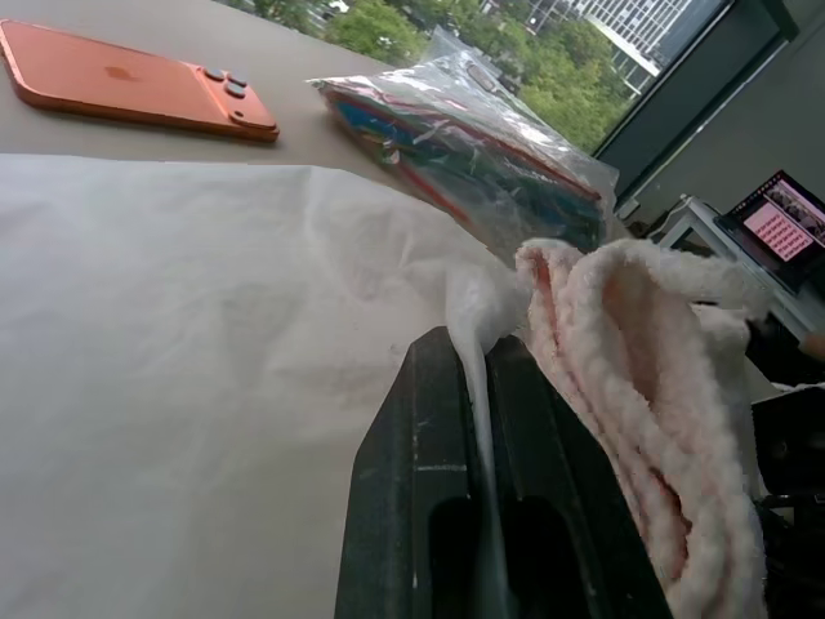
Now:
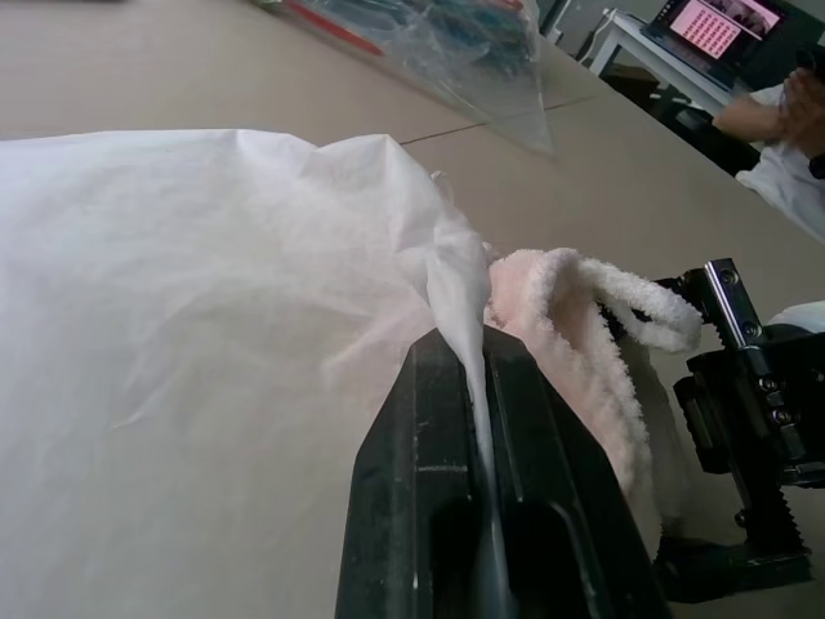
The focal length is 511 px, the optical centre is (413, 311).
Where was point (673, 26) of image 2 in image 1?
[746, 222]
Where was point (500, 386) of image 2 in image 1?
on the gripper
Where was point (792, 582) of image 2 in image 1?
out of view
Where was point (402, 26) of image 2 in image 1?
[491, 201]
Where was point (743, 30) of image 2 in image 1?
[815, 241]
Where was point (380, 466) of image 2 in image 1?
on the gripper
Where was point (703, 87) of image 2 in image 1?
[768, 284]
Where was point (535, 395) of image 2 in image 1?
on the gripper
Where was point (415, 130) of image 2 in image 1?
hidden
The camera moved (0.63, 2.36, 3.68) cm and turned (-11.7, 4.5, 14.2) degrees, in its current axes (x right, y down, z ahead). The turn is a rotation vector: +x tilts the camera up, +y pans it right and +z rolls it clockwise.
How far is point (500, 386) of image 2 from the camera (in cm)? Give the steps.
Same point in image 1: it moves with the camera, so can't triangulate
Depth by eye ≈ 6.9 cm
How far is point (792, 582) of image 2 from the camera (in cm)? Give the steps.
Same point in image 1: out of view, so can't triangulate
Depth by eye ≈ 14.0 cm
